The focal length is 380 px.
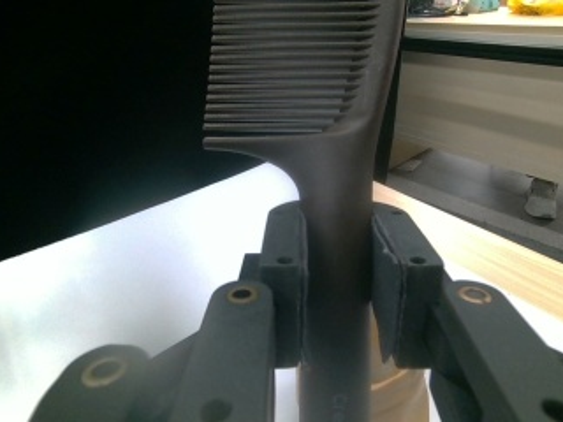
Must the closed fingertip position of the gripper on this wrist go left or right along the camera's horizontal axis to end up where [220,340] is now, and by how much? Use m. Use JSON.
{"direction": "left", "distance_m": 0.024}

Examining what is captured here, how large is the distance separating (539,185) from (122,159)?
1.627 metres

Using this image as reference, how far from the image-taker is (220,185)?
0.578 meters

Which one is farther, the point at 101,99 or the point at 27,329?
the point at 101,99

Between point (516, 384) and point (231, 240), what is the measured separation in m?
0.414

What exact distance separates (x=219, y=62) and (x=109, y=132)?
0.472 metres

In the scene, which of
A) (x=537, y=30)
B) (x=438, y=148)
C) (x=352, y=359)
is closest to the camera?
(x=352, y=359)

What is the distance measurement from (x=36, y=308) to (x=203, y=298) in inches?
6.64

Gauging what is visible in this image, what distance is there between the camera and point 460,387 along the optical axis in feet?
0.197

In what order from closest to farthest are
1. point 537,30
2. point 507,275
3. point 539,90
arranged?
point 507,275
point 537,30
point 539,90

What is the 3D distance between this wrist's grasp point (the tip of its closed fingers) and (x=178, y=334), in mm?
268

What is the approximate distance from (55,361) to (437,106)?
1.580 metres

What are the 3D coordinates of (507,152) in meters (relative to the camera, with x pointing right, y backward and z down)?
(0.846, -1.382, -0.220)

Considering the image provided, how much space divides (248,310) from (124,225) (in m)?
0.487

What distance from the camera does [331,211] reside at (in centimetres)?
8.8

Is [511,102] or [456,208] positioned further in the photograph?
[456,208]

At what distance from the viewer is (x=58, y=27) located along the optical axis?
1.414 feet

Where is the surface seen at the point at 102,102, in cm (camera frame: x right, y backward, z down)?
(-22.4, -49.0, -13.6)

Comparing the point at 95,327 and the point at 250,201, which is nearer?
the point at 95,327

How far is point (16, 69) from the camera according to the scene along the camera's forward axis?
1.406 feet

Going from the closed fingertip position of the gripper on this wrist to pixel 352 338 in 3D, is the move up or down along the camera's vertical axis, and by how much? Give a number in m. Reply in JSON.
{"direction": "down", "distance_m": 0.025}

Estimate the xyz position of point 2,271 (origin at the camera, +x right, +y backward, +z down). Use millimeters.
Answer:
(-318, -450, 70)

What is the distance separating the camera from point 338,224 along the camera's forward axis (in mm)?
89

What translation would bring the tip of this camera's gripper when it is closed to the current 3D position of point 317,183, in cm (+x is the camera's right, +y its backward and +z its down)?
(-0.6, 2.5, -1.3)

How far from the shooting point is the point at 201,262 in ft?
1.382

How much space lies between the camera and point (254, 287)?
0.237 ft

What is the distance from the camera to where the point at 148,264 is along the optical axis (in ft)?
1.414
